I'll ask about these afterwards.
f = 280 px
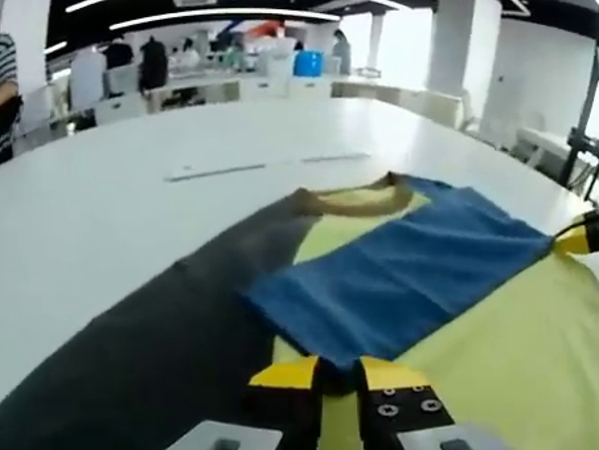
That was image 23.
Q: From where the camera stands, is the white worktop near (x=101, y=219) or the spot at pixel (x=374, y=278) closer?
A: The spot at pixel (x=374, y=278)
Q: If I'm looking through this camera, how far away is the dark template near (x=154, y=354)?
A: 13.0 cm
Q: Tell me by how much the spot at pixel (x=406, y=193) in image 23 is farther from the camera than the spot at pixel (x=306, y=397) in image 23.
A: 21.5 cm
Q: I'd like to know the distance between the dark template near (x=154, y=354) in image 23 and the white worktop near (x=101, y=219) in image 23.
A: 19.6 cm
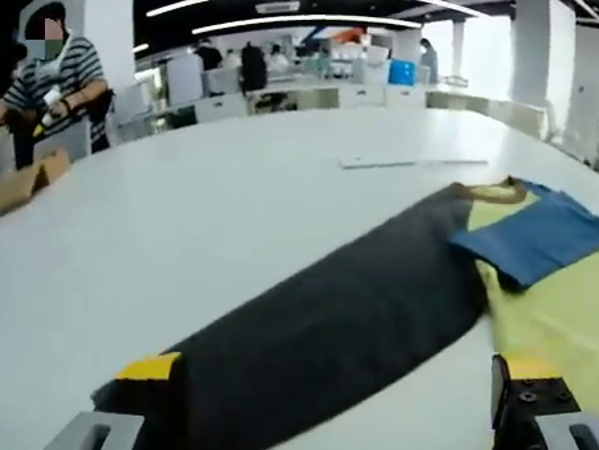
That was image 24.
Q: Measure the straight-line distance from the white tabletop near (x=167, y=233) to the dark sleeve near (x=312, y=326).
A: 22.9 cm
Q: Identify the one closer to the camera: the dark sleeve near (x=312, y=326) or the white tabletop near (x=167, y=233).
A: The dark sleeve
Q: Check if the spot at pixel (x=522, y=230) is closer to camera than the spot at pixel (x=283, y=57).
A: Yes
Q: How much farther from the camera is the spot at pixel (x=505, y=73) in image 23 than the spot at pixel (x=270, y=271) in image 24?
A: 273.7 cm
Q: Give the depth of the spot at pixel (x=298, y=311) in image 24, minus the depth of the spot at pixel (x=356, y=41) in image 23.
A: -482.3 cm
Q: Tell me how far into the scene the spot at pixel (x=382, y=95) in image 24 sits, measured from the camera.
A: 213.1 cm
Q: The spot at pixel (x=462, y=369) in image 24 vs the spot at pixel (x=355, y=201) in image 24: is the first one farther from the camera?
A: No
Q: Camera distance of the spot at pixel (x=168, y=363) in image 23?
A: 12.7 cm
